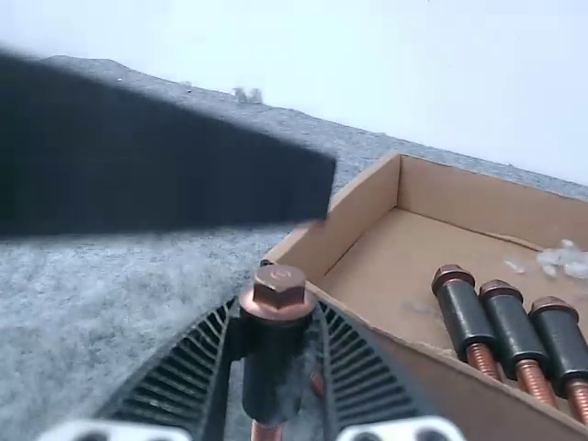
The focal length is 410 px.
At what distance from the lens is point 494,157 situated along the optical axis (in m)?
0.360

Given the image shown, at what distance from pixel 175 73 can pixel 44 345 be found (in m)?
0.418

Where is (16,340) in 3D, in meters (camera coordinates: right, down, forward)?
(-0.123, 0.051, 0.177)

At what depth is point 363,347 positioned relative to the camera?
0.320 feet

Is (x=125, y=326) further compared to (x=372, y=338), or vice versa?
(x=125, y=326)

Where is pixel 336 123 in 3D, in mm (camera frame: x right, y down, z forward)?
(35, -101, 427)

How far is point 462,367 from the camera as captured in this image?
0.127m

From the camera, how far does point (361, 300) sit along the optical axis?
203 mm

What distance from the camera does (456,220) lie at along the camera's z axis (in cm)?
25.8

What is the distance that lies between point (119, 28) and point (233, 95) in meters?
0.191

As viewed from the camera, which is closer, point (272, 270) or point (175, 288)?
point (272, 270)

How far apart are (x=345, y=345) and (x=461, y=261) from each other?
0.506 ft

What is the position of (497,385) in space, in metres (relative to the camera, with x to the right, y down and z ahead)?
(0.057, 0.049, 0.123)

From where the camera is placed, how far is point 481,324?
17.0 cm

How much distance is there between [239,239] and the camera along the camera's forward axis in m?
0.248

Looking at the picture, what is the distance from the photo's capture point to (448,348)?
181mm

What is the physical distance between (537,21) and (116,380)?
35.0cm

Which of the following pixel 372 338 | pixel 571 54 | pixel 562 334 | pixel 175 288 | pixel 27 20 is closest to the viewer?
pixel 372 338

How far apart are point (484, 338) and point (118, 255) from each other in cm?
18.7

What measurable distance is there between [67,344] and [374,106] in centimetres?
32.2

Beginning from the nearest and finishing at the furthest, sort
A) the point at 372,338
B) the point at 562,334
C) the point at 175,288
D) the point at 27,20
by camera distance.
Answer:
the point at 372,338 → the point at 562,334 → the point at 175,288 → the point at 27,20

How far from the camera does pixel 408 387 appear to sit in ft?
0.281

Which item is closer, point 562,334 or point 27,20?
point 562,334
